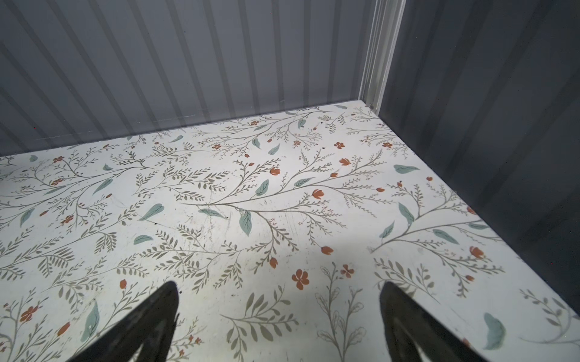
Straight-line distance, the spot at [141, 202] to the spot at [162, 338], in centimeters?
25.2 cm

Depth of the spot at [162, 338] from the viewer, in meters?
0.082 m

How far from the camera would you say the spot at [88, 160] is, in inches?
14.5 in

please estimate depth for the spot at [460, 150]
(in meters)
0.281 m

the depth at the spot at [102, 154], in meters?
0.376 m

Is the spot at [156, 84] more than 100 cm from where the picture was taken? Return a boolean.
false

